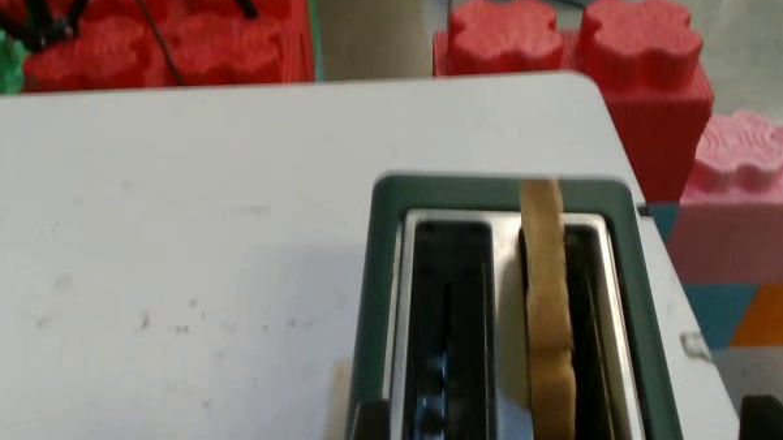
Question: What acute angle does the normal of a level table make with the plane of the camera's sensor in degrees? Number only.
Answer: 43

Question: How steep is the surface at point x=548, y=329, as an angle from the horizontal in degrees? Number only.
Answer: 69

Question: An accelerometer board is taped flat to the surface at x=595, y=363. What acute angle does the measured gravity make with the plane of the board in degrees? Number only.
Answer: 8

